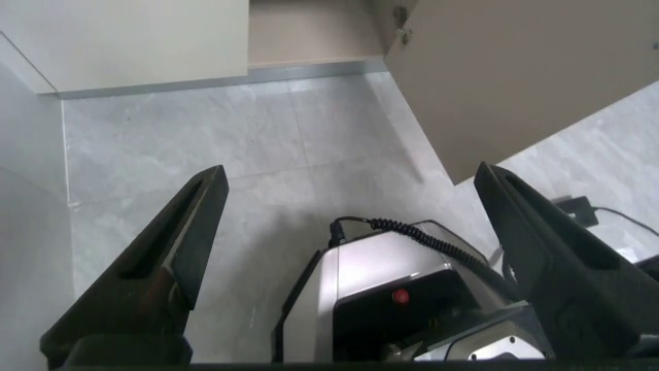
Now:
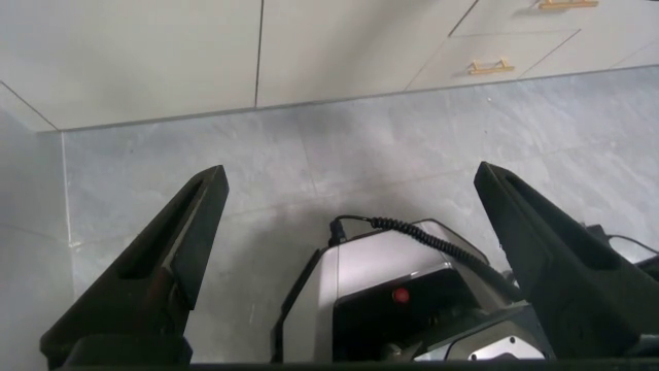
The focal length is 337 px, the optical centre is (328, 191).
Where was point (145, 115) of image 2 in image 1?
[142, 79]
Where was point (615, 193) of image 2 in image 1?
[601, 168]
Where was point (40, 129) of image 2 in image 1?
[41, 90]
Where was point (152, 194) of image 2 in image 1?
[149, 159]
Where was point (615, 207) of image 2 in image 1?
[601, 181]
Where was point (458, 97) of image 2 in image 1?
hidden
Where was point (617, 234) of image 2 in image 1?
[603, 206]
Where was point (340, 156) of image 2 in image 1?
[331, 127]
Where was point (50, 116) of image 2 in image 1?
[51, 76]
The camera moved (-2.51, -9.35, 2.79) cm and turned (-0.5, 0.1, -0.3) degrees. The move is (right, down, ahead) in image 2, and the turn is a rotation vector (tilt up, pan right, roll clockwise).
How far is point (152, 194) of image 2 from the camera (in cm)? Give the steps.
In image 1: (149, 159)
Lens distortion: small
Without the rotation = (149, 159) rotated by (0.5, -0.1, 0.3) degrees = (148, 155)
Parallax in y = 155 − 194 = -39 px
Pixels from centre = 155 − 191 = -36 px
Depth = (focal length × move down − pixels from centre × move ahead) / parallax = (337 × (-9.35) − (-36) × 2.79) / (-39) = (-3150.95 − (-100.44)) / (-39) = -3050.51 / (-39) = 78.2 cm
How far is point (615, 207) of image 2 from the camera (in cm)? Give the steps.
In image 1: (601, 181)
Lens distortion: small
Without the rotation = (601, 181) rotated by (0.5, -0.1, 0.3) degrees = (600, 179)
Parallax in y = 179 − 207 = -28 px
Pixels from centre = 179 − 191 = -12 px
Depth = (focal length × move down − pixels from centre × move ahead) / parallax = (337 × (-9.35) − (-12) × 2.79) / (-28) = (-3150.95 − (-33.48)) / (-28) = -3117.47 / (-28) = 111.3 cm
